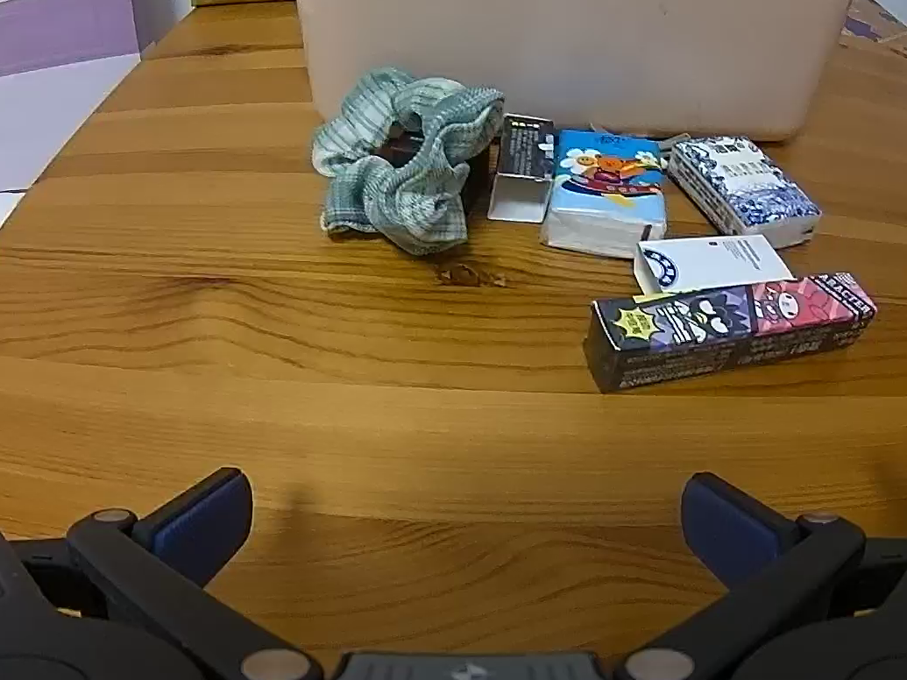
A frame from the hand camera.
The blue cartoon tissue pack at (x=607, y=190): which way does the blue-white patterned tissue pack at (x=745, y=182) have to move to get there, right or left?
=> left
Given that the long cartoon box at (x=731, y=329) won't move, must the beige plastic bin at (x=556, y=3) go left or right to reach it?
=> right
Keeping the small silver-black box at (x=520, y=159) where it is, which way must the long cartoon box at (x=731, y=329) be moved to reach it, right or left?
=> left
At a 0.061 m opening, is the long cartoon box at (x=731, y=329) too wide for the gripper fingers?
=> nope
